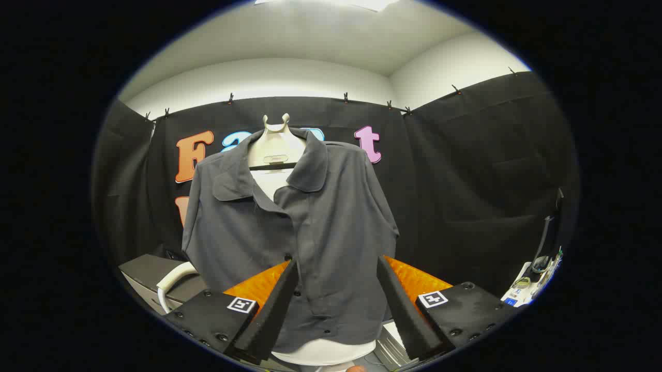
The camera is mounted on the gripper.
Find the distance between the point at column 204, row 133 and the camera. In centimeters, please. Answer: roughly 78.2 cm
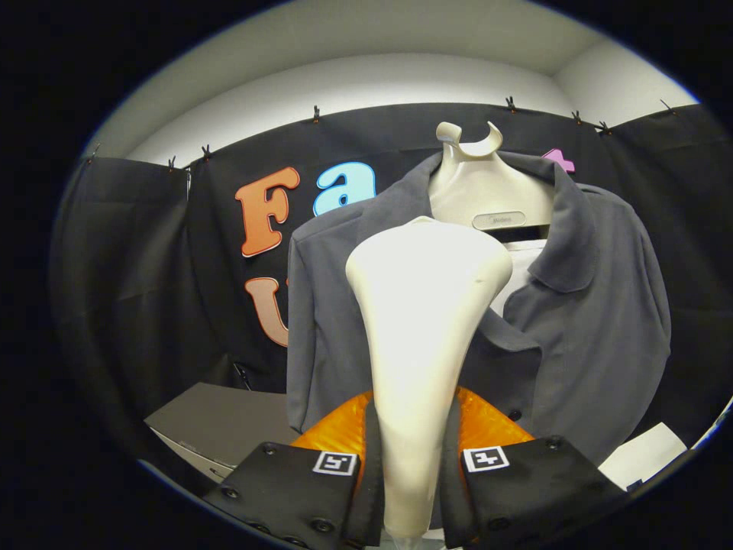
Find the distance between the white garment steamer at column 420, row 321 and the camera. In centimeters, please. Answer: roughly 10.8 cm
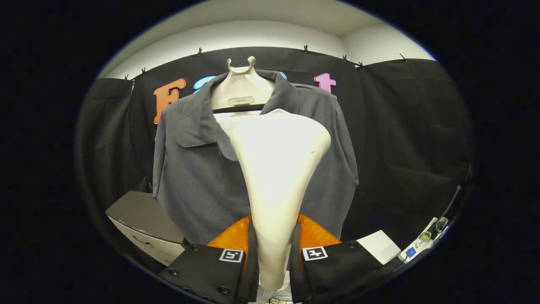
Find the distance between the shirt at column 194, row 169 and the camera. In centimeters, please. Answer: roughly 23.3 cm
